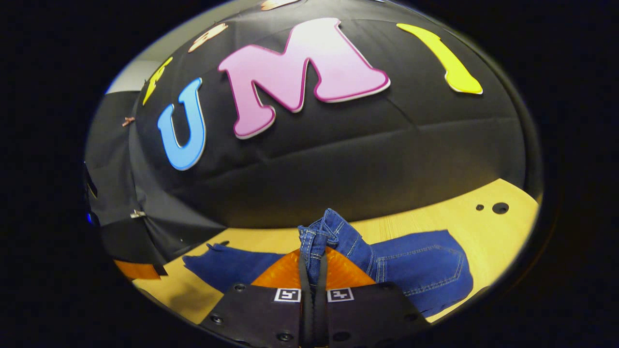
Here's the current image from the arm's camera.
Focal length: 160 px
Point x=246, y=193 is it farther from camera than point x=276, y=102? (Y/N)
Y
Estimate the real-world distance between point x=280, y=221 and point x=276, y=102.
about 36 cm
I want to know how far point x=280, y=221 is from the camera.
about 44 cm
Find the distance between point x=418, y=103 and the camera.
about 22 cm
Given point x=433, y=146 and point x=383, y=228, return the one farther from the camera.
point x=383, y=228
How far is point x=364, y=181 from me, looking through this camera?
about 32 cm
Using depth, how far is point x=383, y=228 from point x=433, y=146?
about 24 cm
